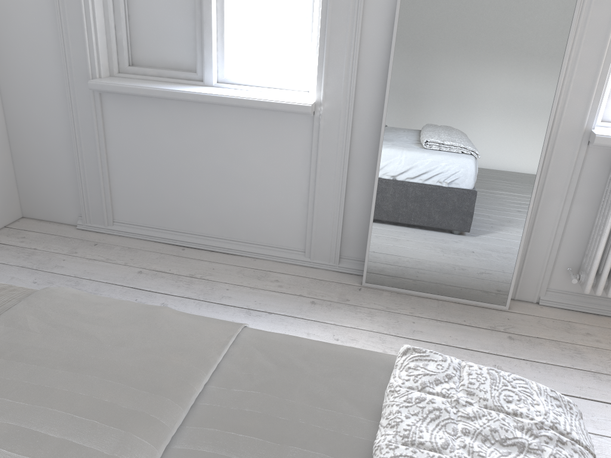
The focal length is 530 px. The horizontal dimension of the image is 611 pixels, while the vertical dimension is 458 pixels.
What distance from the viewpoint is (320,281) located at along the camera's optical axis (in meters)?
2.54

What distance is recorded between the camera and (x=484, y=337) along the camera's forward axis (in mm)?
2196

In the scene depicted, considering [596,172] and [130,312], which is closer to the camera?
[130,312]

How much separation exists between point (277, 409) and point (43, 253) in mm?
2057

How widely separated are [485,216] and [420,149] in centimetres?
41

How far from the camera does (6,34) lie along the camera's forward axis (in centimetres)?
258

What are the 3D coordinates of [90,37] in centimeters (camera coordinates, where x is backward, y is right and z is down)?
(-247, -100, -88)

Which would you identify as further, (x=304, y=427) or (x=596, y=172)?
(x=596, y=172)

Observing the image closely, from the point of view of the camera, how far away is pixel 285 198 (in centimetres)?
258

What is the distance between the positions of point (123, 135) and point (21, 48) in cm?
63

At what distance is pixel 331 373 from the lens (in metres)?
1.12

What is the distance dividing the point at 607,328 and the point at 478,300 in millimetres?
544

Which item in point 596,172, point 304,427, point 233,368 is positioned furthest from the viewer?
point 596,172

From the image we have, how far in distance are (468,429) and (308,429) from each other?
28 centimetres

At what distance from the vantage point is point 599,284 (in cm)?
226

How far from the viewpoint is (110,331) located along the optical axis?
1155 mm

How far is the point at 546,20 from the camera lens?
6.54 feet

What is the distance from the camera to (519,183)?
87.0 inches

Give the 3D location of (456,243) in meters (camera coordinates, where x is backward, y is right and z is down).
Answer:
(-2.35, 0.67, 0.07)

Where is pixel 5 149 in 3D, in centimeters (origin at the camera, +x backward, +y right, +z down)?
(-281, -159, -41)

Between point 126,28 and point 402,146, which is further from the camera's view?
point 126,28

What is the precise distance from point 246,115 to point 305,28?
47 cm

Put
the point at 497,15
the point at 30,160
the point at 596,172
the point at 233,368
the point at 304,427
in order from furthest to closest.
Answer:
the point at 30,160 > the point at 596,172 > the point at 497,15 > the point at 233,368 > the point at 304,427
